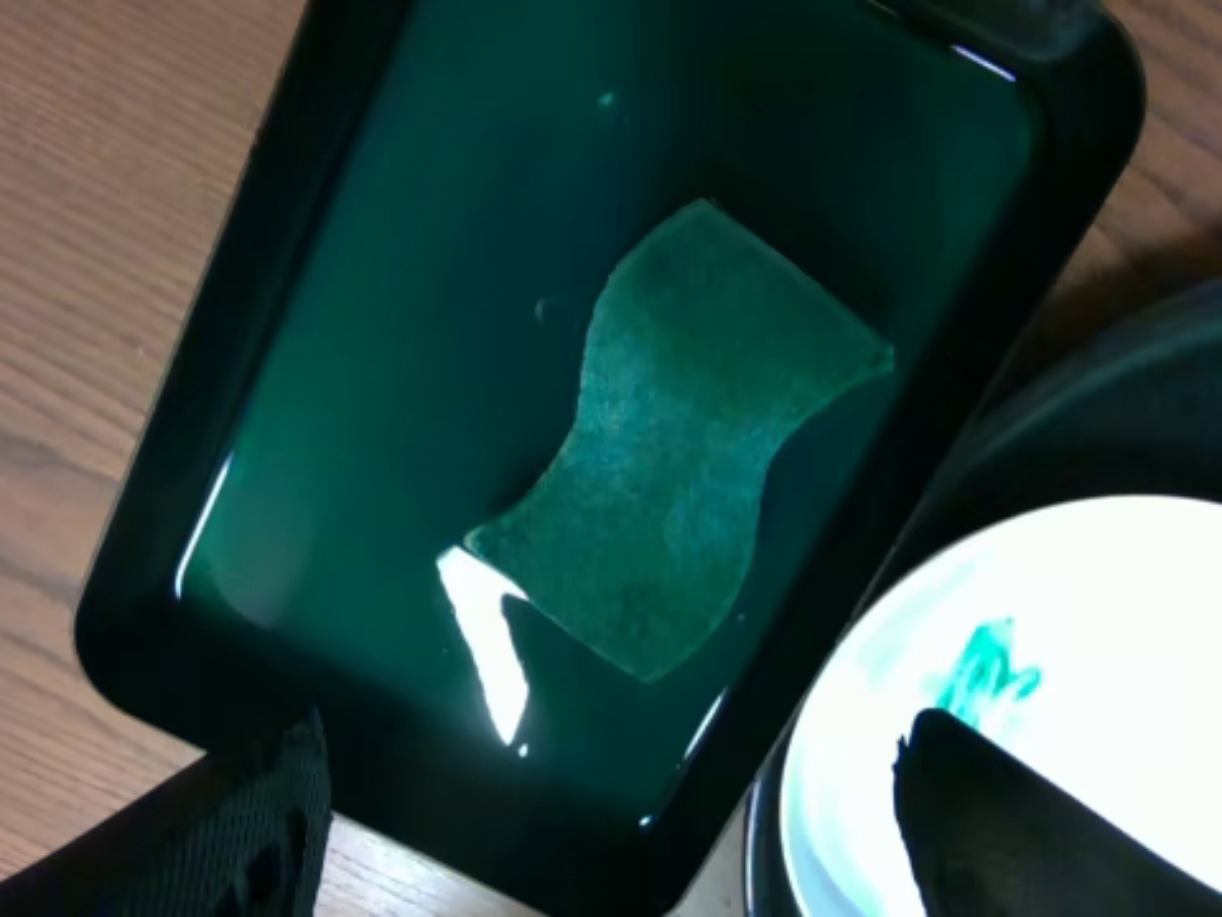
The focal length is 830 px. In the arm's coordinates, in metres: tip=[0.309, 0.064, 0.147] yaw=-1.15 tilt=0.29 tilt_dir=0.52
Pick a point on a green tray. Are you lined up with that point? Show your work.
Green tray: pixel (492, 131)
Spot straight below the gripper: (625, 487)
Error right in the picture ~ -0.039 m
Error up in the picture ~ 0.102 m
Picture right, in the arm's axes = (cos(yaw), sin(yaw)) = (cos(-1.15), sin(-1.15)) = (0.408, -0.913)
Picture up, in the arm's axes = (-sin(yaw), cos(yaw)) = (0.913, 0.408)
Move = error right * picture right + error up * picture up = -0.039 * (0.408, -0.913) + 0.102 * (0.913, 0.408) = (0.077, 0.077) m
Target = tip + move = (0.309, 0.064) + (0.077, 0.077) = (0.386, 0.141) m
Length of the move = sqrt(0.077**2 + 0.077**2) = 0.109 m
Lined up (within 0.02 m)? 0.109 >= 0.02, so no
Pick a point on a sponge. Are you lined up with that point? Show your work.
Sponge: pixel (729, 347)
Spot straight below the gripper: (625, 487)
Error right in the picture ~ 0.029 m
Error up in the picture ~ 0.042 m
Picture right, in the arm's axes = (cos(yaw), sin(yaw)) = (cos(-1.15), sin(-1.15)) = (0.408, -0.913)
Picture up, in the arm's axes = (-sin(yaw), cos(yaw)) = (0.913, 0.408)
Move = error right * picture right + error up * picture up = 0.029 * (0.408, -0.913) + 0.042 * (0.913, 0.408) = (0.050, -0.009) m
Target = tip + move = (0.309, 0.064) + (0.050, -0.009) = (0.359, 0.055) m
Length of the move = sqrt(0.050**2 + (-0.009)**2) = 0.051 m
Lined up (within 0.02 m)? 0.051 >= 0.02, so no
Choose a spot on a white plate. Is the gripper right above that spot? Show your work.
White plate: pixel (1200, 673)
Spot straight below the gripper: (625, 487)
Error right in the picture ~ 0.177 m
Error up in the picture ~ -0.056 m
Picture right, in the arm's axes = (cos(yaw), sin(yaw)) = (cos(-1.15), sin(-1.15)) = (0.408, -0.913)
Picture up, in the arm's axes = (-sin(yaw), cos(yaw)) = (0.913, 0.408)
Move = error right * picture right + error up * picture up = 0.177 * (0.408, -0.913) + (-0.056) * (0.913, 0.408) = (0.021, -0.184) m
Target = tip + move = (0.309, 0.064) + (0.021, -0.184) = (0.330, -0.120) m
Length of the move = sqrt(0.021**2 + (-0.184)**2) = 0.185 m
Lined up (within 0.02 m)? 0.185 >= 0.02, so no
